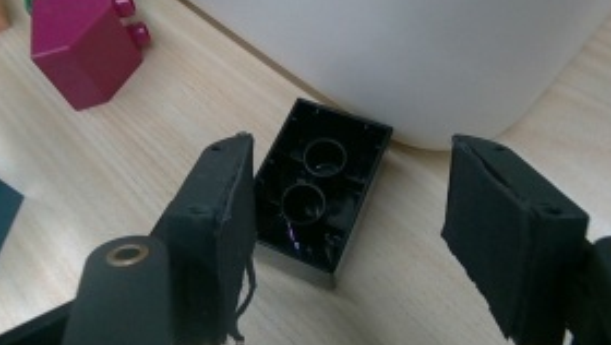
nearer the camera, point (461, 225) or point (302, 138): point (461, 225)
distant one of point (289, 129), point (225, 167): point (289, 129)
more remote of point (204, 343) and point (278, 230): point (278, 230)
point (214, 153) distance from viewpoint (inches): 3.7
